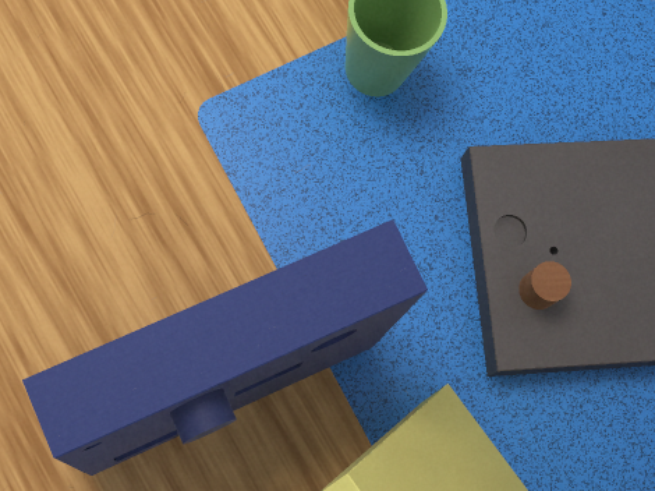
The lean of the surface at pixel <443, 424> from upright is 34 degrees.
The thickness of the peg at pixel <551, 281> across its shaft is 0.02 m.
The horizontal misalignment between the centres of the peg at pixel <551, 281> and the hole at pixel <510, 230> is 0.03 m.
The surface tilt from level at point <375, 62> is 84 degrees.
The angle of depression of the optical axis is 74 degrees.
